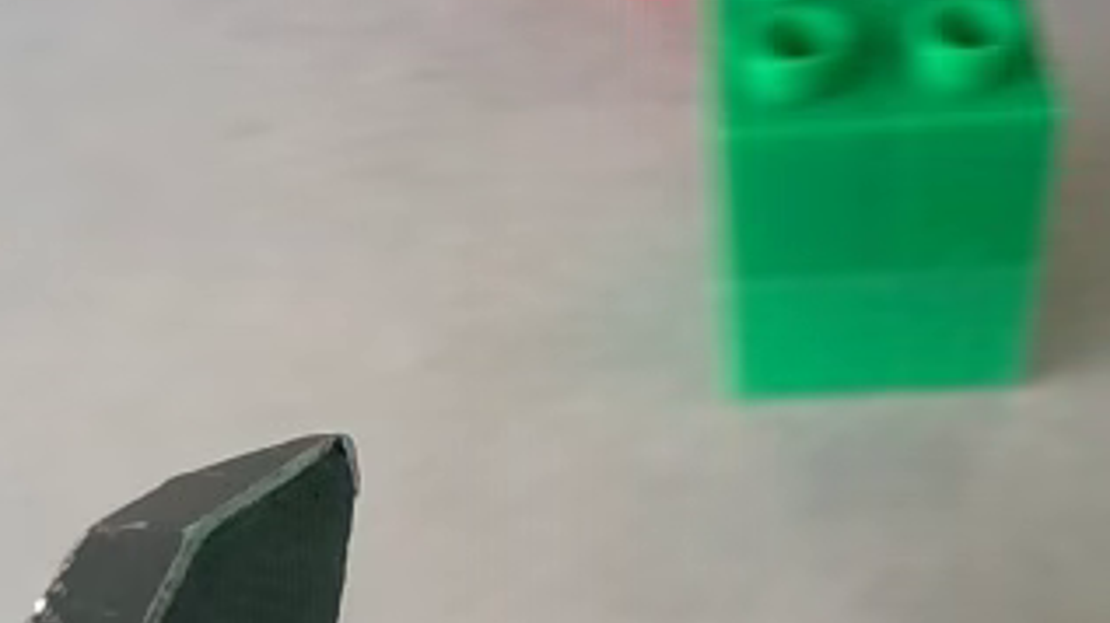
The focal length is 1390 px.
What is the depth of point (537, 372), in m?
0.148
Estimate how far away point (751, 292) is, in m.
0.138
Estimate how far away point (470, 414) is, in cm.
14.5
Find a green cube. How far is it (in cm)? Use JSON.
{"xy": [884, 96], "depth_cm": 12.7}
